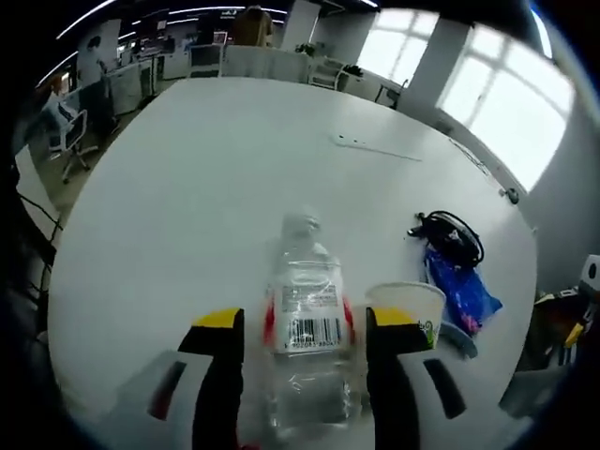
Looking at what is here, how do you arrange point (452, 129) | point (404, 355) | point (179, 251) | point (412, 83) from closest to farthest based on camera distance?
1. point (404, 355)
2. point (179, 251)
3. point (452, 129)
4. point (412, 83)

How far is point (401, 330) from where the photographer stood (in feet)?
0.258

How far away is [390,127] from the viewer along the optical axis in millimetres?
596

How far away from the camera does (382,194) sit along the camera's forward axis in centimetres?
28.5

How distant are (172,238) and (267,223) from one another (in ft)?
0.317

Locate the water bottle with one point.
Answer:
(305, 328)

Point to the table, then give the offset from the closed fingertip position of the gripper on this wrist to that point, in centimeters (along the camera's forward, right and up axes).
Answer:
(187,206), offset (5.8, -12.2, 6.8)

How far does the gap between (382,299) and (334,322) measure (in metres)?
0.038

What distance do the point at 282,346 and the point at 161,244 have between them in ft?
0.473

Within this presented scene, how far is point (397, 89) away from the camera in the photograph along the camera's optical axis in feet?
8.175

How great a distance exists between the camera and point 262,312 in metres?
0.139

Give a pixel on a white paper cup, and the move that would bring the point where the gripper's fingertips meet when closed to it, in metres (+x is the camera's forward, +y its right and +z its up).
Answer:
(408,305), offset (-0.017, 0.068, -0.002)

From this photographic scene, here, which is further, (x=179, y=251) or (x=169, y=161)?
(x=169, y=161)

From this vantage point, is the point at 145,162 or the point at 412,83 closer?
the point at 145,162

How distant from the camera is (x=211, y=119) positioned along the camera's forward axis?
318 millimetres

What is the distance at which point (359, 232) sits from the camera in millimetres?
220

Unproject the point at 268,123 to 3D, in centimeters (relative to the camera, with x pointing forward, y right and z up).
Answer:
(35.1, -7.5, 19.7)

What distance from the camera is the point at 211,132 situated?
0.285m

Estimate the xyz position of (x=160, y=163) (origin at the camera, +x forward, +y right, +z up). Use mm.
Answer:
(211, -202, 83)

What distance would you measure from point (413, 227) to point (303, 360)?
0.241 meters
